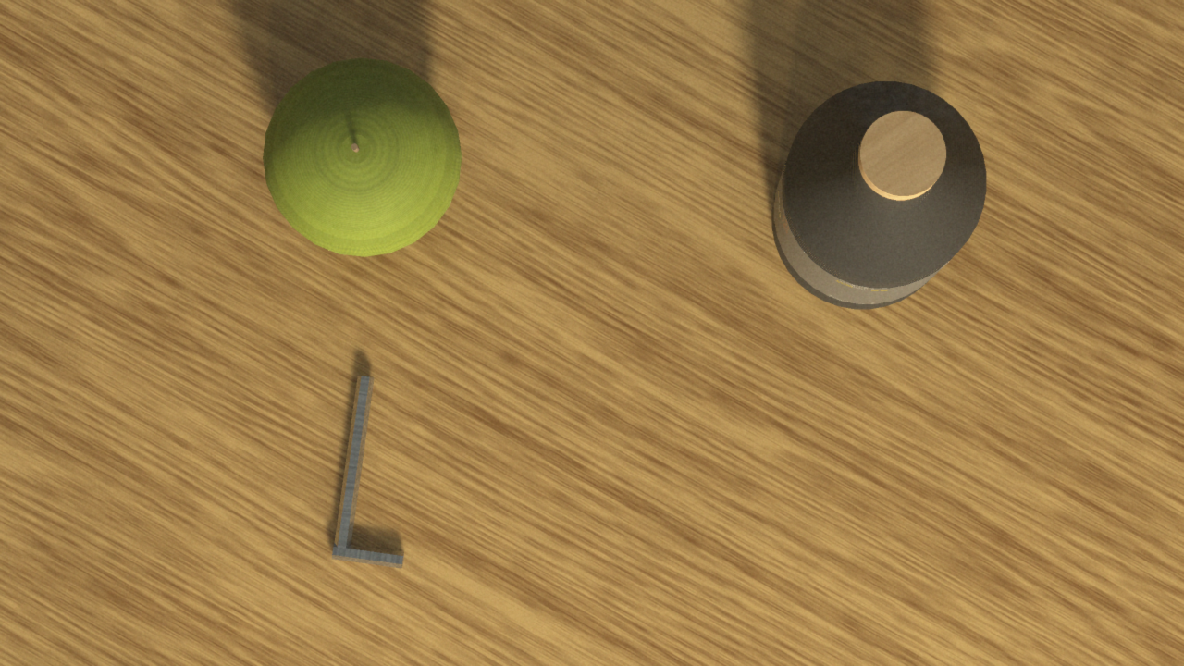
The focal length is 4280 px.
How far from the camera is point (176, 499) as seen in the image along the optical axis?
1.792 metres

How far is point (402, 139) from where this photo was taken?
1.726 meters

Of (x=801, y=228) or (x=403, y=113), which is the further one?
(x=403, y=113)

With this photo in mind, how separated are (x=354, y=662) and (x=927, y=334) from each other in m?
0.276

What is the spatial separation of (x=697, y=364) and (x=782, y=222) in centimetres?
12.7

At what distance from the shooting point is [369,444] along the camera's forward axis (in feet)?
5.880

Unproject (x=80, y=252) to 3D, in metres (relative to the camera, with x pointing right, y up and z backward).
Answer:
(-0.215, 0.034, -1.798)

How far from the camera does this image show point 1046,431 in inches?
70.39

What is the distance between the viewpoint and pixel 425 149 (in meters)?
1.731

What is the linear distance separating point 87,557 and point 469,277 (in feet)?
0.651

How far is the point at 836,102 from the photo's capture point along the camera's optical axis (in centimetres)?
160.2

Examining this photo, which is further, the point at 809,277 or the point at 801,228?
the point at 809,277

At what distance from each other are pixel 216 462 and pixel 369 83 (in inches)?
7.06

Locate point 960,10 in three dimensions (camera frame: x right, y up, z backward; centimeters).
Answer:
(15.5, 13.5, -179.7)

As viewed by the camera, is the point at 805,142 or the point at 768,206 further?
the point at 768,206

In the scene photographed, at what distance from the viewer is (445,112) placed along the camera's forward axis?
174.9 centimetres

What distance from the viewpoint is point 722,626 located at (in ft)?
5.860
